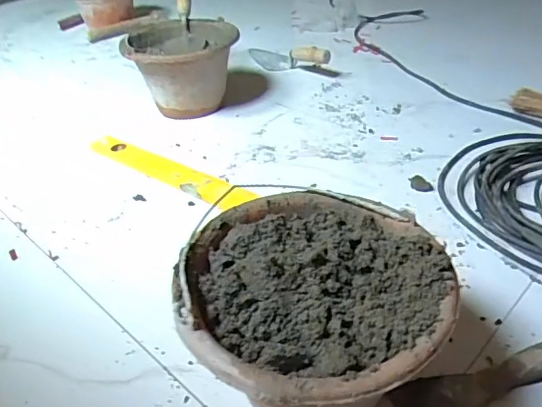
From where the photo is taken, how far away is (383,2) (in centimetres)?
181.8

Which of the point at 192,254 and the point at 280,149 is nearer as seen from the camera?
the point at 192,254

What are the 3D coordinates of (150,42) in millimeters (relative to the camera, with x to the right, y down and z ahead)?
(-295, -394, 1206)

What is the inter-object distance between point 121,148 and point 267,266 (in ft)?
2.233

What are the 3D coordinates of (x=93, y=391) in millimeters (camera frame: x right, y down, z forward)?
(-204, 216, 567)

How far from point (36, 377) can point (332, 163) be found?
23.40 inches

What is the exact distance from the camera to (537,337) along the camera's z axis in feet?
1.889

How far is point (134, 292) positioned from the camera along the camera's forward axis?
698 millimetres

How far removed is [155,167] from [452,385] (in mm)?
658

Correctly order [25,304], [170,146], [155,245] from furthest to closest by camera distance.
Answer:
[170,146] > [155,245] > [25,304]

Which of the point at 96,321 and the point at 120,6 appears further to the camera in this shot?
the point at 120,6

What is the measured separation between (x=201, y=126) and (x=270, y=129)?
6.08 inches

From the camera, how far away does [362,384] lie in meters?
0.359

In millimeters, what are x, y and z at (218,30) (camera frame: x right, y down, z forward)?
(-128, -421, 1203)

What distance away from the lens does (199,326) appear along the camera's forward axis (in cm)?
41.2

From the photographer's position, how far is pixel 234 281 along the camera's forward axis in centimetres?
45.7

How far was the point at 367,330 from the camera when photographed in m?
0.403

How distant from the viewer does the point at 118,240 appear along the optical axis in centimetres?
80.3

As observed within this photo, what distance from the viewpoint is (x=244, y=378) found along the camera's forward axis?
371 millimetres

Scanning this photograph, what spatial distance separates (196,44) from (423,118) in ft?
1.879

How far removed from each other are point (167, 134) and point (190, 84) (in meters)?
0.121

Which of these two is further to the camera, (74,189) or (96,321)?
(74,189)

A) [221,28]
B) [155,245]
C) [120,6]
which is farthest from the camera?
[120,6]
